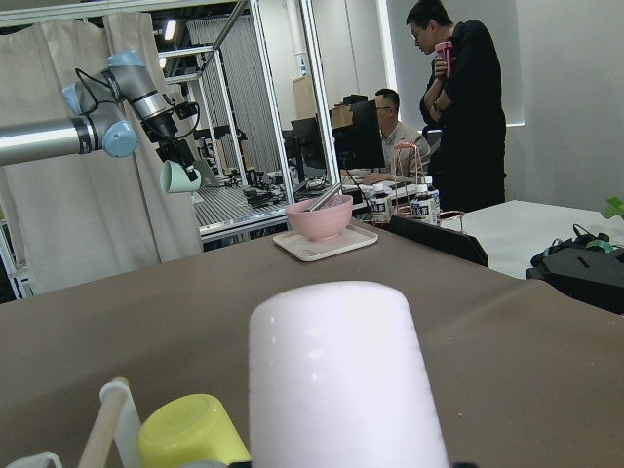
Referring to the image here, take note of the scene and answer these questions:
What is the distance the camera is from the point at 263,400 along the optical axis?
0.12m

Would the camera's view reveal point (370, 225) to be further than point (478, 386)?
Yes

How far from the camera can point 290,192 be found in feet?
7.08

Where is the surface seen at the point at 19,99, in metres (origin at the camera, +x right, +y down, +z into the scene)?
(-1.098, -0.497, 1.681)

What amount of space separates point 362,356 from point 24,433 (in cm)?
66.6

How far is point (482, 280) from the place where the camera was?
806 mm

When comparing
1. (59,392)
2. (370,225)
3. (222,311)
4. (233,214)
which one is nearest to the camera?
(59,392)

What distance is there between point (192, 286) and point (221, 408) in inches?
32.08

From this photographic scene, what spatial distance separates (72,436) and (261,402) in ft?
1.90

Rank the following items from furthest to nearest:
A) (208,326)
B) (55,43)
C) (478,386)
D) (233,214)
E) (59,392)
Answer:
(233,214) → (55,43) → (208,326) → (59,392) → (478,386)

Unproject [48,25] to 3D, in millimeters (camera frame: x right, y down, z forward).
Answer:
(-979, -764, 1657)

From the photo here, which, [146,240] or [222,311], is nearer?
[222,311]

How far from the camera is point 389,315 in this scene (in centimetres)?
12.5

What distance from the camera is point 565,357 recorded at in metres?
0.54

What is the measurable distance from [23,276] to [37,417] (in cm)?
143.2

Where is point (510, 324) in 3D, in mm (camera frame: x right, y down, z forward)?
(280, 131, 642)

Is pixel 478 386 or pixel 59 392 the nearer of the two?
pixel 478 386

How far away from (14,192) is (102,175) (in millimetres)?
320

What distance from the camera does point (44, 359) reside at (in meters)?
0.82

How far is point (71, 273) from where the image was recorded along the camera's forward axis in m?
1.79

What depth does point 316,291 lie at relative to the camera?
0.413 ft

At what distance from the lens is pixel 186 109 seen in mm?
1110

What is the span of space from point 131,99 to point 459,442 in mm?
951
